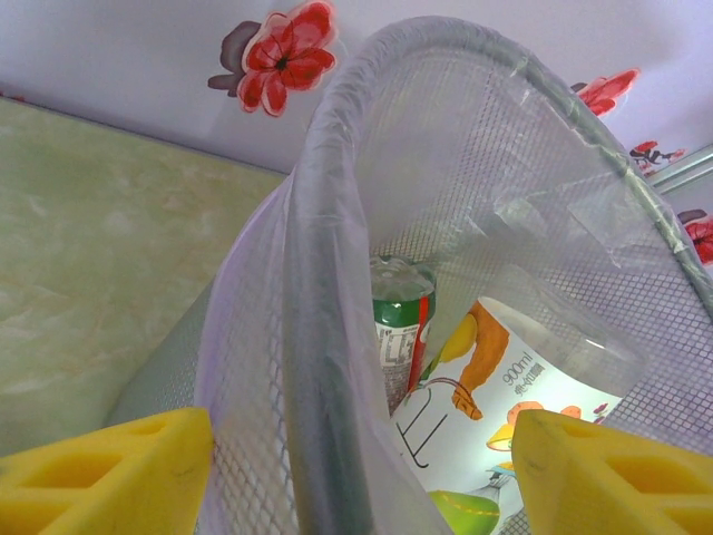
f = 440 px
What distance separates pixel (489, 225) from the camera (millimeters)? A rough figure will do. around 240 millimetres
What's the camera's distance to pixel (513, 315) (millimeters)? A rough figure will do. around 221 millimetres
Of pixel (182, 93) and pixel (504, 395), which has the smaller depth? pixel (504, 395)
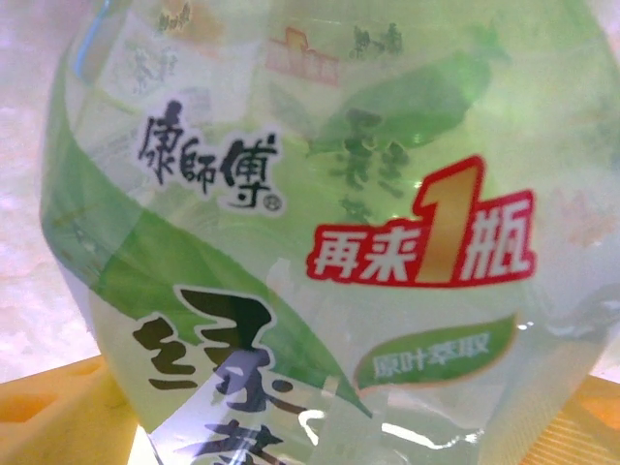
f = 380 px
What distance separates pixel (77, 350) from the camera (millimeters)? A rough figure will do. around 256 millimetres
What's the camera's distance to pixel (13, 159) (millimeters)? A rough figure will do. around 194 millimetres
Of pixel (26, 272) and pixel (10, 148), which has the smaller depth? pixel (10, 148)
